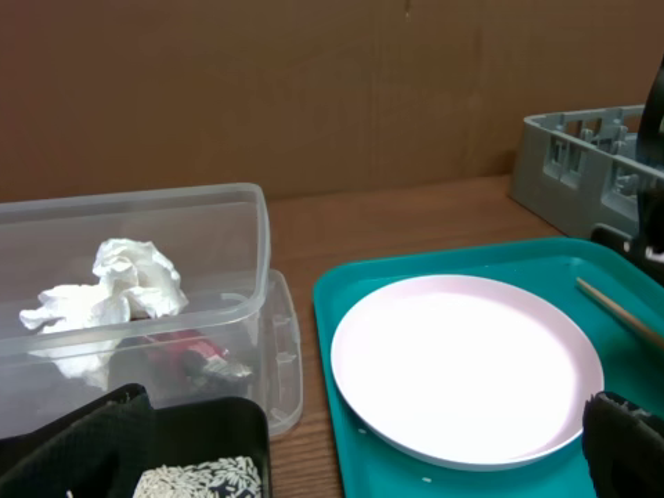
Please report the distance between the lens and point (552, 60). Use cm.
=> 58.8 centimetres
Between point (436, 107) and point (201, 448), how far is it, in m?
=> 0.497 metres
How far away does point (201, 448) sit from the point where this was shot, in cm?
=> 26.9 centimetres
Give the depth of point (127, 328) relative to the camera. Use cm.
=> 22.6 centimetres
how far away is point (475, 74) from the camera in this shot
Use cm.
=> 58.0 centimetres
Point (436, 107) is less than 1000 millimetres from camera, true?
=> yes
